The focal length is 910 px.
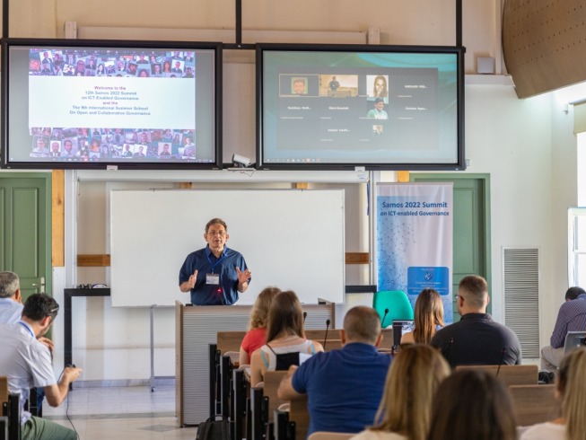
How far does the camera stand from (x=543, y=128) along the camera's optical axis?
10.3 meters

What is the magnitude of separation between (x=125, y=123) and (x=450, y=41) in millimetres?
3704

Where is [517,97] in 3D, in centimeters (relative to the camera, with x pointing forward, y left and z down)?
(1026, -252, -138)

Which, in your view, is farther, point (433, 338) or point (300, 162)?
point (300, 162)

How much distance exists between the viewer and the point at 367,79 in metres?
9.36

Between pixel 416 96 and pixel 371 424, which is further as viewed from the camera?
pixel 416 96

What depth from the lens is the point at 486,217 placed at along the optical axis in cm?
1026

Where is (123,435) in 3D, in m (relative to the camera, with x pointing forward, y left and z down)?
(6.83, 1.27, 1.61)

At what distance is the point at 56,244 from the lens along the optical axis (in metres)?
9.42

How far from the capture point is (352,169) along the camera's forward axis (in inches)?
368

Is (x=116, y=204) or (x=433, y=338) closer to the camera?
(x=433, y=338)

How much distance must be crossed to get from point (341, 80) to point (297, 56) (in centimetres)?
52

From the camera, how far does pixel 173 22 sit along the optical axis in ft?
31.6

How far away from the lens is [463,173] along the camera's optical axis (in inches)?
402

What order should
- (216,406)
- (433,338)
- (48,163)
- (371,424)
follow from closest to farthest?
(371,424), (433,338), (216,406), (48,163)

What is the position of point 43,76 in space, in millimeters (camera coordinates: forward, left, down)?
(8901, 2424, -1391)

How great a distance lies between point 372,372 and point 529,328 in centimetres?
726

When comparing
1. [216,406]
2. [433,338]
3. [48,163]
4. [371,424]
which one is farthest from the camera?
[48,163]

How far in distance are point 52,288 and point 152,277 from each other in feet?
3.43

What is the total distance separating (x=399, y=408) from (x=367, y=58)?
726 cm

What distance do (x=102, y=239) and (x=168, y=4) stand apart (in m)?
2.57

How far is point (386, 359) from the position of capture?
354cm

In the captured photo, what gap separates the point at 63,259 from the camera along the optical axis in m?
9.42
